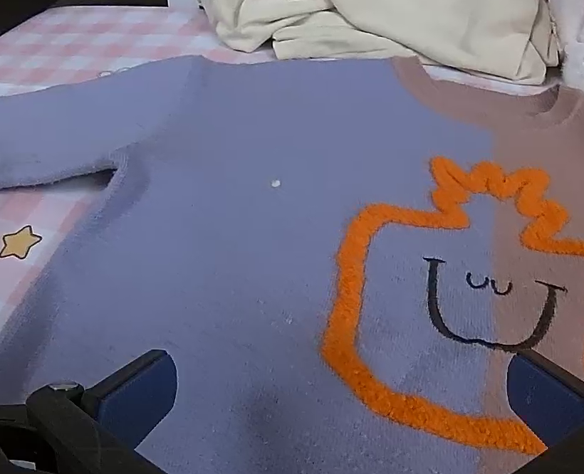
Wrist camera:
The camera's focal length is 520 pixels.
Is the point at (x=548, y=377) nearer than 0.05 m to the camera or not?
no
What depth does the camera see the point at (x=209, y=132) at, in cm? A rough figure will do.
31 cm
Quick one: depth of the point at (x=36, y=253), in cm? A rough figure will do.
26 cm
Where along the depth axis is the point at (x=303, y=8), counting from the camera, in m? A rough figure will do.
0.42 m
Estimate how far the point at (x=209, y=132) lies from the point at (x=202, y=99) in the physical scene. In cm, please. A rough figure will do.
4 cm
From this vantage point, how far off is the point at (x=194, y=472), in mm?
171 mm
